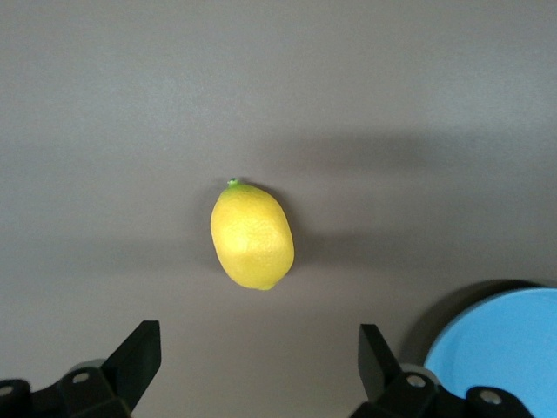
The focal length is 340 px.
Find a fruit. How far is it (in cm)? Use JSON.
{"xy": [251, 234], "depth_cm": 25.0}
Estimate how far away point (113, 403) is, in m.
0.087
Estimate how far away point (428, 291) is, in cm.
31.9
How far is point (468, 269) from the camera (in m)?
0.314
